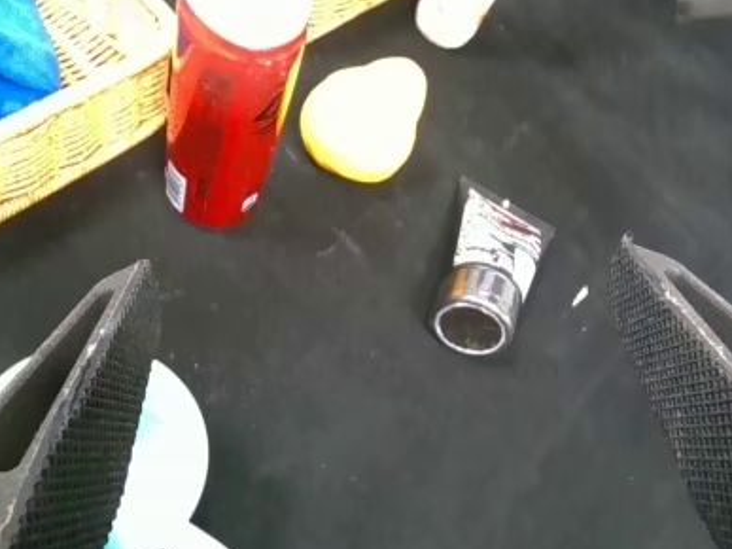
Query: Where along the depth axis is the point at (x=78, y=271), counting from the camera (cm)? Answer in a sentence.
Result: Seen from the camera, the point at (x=78, y=271) lies at a depth of 31.8 cm.
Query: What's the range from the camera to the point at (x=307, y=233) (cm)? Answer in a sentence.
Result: The z-distance from the camera to the point at (x=307, y=233) is 37.7 cm.
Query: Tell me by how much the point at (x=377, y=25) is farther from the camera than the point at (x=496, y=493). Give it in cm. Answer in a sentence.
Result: In this image, the point at (x=377, y=25) is behind the point at (x=496, y=493) by roughly 14.7 cm.
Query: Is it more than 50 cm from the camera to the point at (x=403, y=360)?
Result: no
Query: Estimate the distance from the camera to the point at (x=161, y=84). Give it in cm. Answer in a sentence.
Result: The camera is separated from the point at (x=161, y=84) by 33.9 cm.
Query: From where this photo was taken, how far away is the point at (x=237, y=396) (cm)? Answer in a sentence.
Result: Looking through the camera, the point at (x=237, y=396) is about 31.6 cm away.
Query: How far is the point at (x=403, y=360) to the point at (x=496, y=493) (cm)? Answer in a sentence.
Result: The straight-line distance between the point at (x=403, y=360) and the point at (x=496, y=493) is 8.9 cm.
